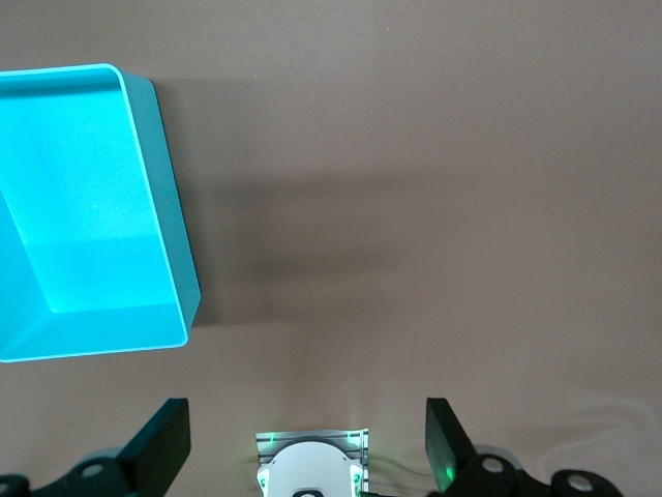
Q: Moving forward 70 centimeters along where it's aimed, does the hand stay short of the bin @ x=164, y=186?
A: no
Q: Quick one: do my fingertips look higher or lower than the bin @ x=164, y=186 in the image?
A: lower
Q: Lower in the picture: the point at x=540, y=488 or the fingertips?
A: the point at x=540, y=488
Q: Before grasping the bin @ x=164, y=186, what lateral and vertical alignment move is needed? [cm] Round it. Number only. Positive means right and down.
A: (-19, -11)
